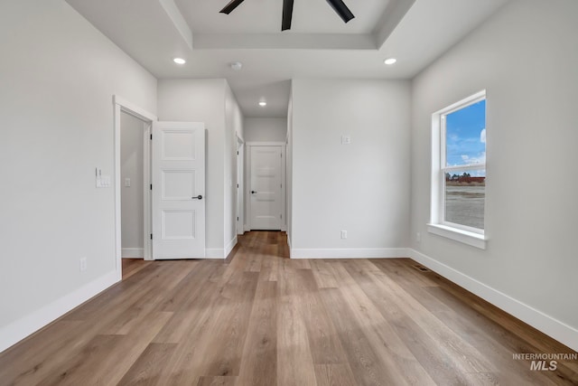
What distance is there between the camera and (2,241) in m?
1.67

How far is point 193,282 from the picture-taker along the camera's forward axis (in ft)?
9.27

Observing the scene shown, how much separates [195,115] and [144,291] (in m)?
2.40

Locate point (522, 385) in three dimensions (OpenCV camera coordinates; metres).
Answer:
(1.24, 1.02, 1.36)

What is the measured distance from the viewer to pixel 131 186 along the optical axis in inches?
148

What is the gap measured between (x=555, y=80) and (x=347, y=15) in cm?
158

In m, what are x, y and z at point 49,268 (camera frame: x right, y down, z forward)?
(-1.86, 0.58, 2.00)

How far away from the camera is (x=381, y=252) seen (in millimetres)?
3783

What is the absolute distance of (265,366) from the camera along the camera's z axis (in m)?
1.49

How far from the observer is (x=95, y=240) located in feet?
8.21

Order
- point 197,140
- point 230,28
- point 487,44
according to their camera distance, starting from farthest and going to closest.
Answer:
point 197,140 > point 230,28 > point 487,44

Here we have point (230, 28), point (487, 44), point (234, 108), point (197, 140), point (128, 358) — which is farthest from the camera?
point (234, 108)

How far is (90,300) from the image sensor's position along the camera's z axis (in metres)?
2.37

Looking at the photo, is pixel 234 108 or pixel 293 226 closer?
pixel 293 226

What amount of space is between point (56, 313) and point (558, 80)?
4.12 meters

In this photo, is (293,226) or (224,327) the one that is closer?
(224,327)

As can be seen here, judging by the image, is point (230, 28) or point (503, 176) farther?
point (230, 28)

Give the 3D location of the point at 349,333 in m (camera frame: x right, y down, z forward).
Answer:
(0.44, 1.00, 1.85)

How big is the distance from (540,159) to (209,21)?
323cm

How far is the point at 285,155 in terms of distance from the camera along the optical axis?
5934 millimetres

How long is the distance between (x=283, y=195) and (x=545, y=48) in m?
4.79

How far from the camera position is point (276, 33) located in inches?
115

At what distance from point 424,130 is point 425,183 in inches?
27.6
